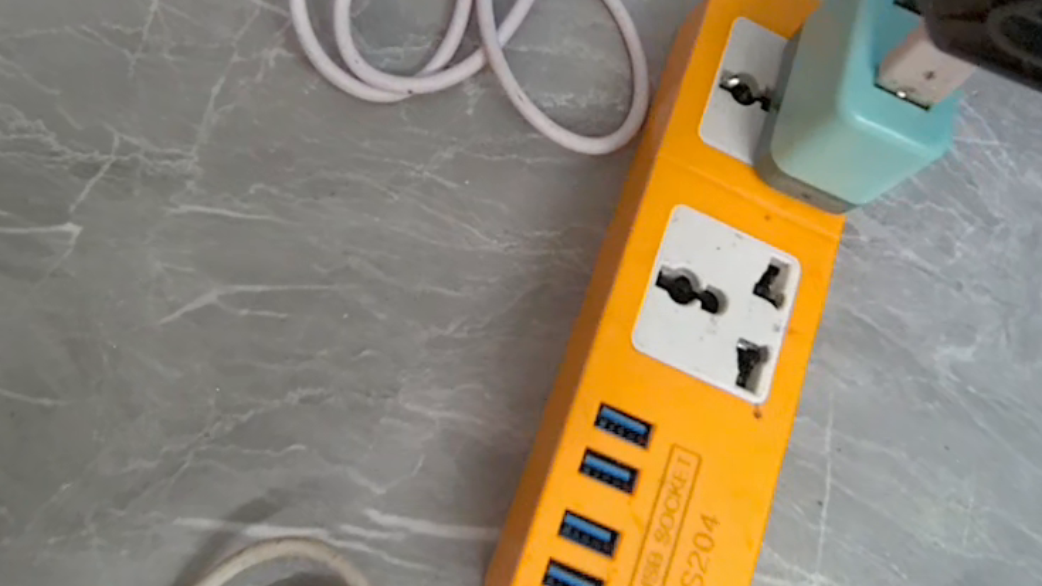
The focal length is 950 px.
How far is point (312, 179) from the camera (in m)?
0.234
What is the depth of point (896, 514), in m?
0.244
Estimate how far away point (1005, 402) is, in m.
0.259
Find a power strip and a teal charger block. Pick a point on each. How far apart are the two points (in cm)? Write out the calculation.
Power strip: pixel (627, 556), depth ≈ 19.8 cm
Teal charger block: pixel (854, 138), depth ≈ 19.9 cm
Difference in the image plane ≈ 9.4 cm
Depth difference = 19.9 − 19.8 = 0.1 cm
Straight-line distance = √(difference in the image plane² + depth difference²) = √(9.4² + 0.1²) = 9.4 cm
